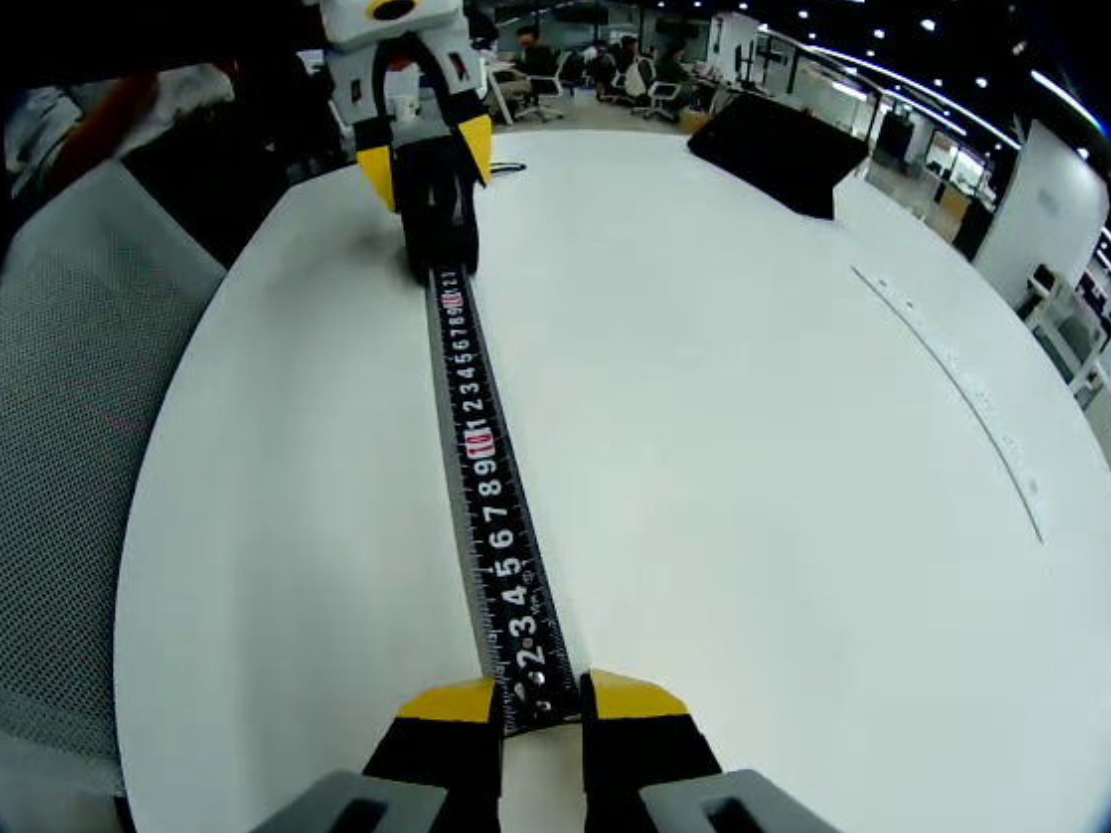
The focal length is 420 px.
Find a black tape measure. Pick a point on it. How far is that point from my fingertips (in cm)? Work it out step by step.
Where the fingertips would meet: pixel (542, 673), depth ≈ 12.5 cm
Black tape measure: pixel (517, 623), depth ≈ 12.8 cm
Forward = object depth - fingertip depth = 12.8 - 12.5 = 0.3 cm
Right of the fingertips ≈ -0.8 cm
Down from the fingertips ≈ -1.7 cm
Distance = √(forward² + right² + down²) = √(0.3² + (-0.8)² + (-1.7)²) = 1.9 cm
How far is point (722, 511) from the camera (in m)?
0.156
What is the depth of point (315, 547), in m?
0.152
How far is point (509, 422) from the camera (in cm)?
18.0
